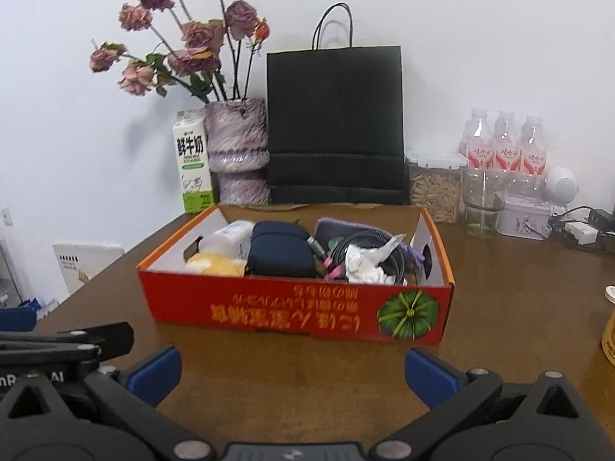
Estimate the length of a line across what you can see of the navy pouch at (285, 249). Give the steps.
True size ≈ 6.7 cm
Opposite edges: (250, 247), (311, 251)
Size in the image = √((311 - 250)² + (251 - 247)²) = 61 px
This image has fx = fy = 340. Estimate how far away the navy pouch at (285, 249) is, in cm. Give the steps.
Depth = focal length · true size / size in the image = 340 · 6.7 / 61 = 37.3 cm
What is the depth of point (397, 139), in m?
0.549
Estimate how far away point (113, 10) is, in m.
0.652
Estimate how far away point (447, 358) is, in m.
0.302
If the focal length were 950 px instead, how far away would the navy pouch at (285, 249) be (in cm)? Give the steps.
Depth = focal length · true size / size in the image = 950 · 6.7 / 61 = 104.3 cm
